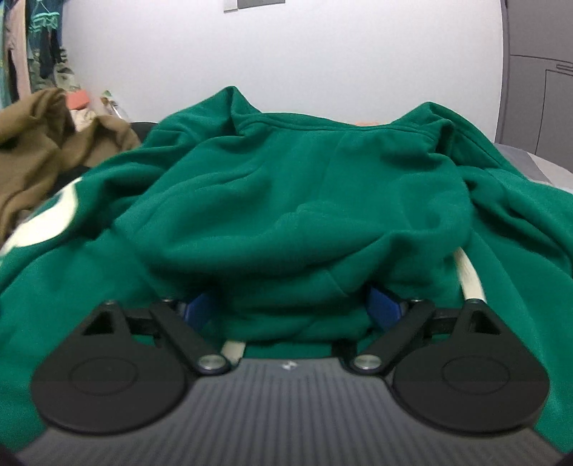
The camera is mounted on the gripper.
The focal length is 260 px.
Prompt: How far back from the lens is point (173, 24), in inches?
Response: I'd say 45.4 in.

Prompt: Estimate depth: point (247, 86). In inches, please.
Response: It's roughly 53.4 in from the lens.

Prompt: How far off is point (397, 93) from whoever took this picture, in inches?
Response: The camera is 48.8 in from point (397, 93).

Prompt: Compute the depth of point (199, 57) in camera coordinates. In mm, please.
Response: About 1272 mm.

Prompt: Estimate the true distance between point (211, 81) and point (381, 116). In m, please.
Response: Estimated: 0.998 m.

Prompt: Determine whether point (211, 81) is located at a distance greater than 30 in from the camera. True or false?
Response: True.

